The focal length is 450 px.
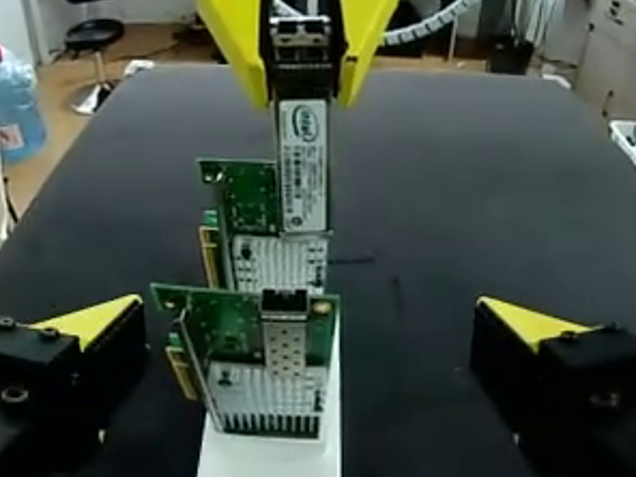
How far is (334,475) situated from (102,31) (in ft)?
6.991

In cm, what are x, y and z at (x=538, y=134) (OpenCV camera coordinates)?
(27.8, -11.9, 51.1)

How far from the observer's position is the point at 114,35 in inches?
69.39

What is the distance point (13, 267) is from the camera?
33.0 centimetres

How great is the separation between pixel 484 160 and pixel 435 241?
0.147m

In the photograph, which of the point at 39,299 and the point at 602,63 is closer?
the point at 39,299

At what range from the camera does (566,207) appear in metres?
0.415

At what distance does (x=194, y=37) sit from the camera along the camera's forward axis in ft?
8.701

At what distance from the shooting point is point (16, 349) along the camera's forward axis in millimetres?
66

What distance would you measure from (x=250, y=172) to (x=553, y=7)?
98.50 inches

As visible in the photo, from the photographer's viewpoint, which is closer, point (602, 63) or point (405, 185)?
point (405, 185)

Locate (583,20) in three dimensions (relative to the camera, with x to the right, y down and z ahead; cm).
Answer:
(132.2, -98.6, 174.3)

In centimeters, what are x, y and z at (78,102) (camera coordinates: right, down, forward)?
(-126.1, -66.2, 205.1)

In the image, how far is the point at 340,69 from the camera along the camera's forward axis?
0.410ft

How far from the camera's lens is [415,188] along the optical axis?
43.6cm

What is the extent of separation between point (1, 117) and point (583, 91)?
2641 mm

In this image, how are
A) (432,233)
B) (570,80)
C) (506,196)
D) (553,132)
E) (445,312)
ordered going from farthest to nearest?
(570,80) > (553,132) > (506,196) > (432,233) > (445,312)

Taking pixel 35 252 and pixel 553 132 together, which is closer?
pixel 35 252

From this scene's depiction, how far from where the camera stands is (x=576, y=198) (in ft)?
1.394

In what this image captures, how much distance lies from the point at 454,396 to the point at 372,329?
0.076 m

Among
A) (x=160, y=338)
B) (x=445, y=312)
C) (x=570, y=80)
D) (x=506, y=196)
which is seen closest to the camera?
(x=160, y=338)

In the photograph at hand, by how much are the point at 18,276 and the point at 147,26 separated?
3.018 meters

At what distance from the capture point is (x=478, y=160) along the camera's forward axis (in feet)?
1.542
